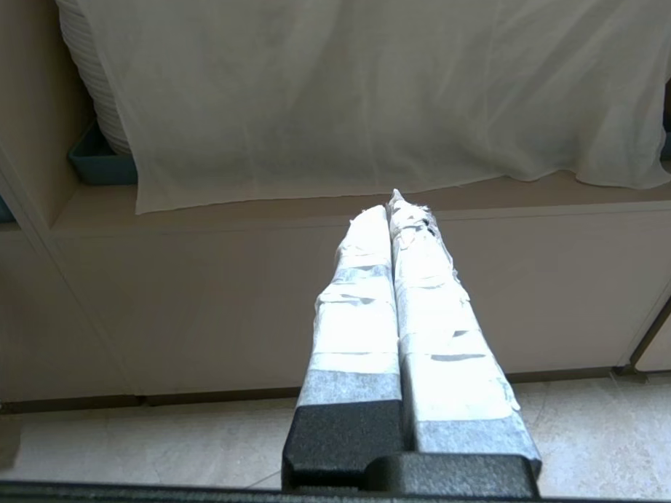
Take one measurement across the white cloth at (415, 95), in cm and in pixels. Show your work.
Actual size ≈ 63.7 cm
Edge pixels: (115, 95), (663, 95)
Apparent size = 663 − 115 = 548 px
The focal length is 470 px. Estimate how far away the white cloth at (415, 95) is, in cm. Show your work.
Depth = focal length × actual size / apparent size = 470 × 63.7 / 548 = 54.6 cm
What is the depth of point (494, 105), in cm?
56.7
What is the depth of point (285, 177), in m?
0.59
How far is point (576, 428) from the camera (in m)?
0.76
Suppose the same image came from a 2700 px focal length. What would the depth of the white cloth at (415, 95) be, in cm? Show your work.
Depth = focal length × actual size / apparent size = 2700 × 63.7 / 548 = 313.9 cm
